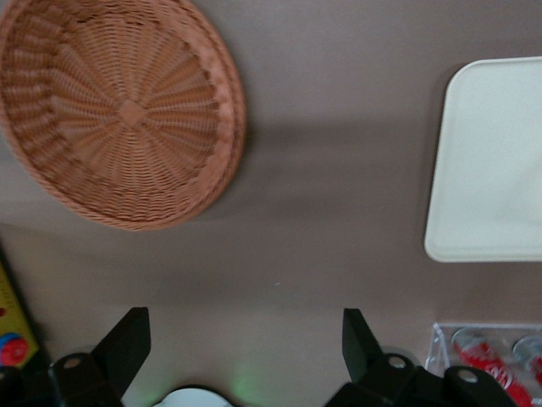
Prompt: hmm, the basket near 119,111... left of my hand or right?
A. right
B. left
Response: B.

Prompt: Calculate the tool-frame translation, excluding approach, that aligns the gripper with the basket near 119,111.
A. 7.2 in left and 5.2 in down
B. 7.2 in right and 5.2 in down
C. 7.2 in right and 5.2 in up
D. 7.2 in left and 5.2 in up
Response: D.

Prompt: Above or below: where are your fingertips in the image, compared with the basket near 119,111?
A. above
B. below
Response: B.

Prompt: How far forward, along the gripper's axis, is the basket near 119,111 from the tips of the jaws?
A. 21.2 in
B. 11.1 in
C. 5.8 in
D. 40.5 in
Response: B.

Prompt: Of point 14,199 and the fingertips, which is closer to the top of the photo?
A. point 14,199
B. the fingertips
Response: A.

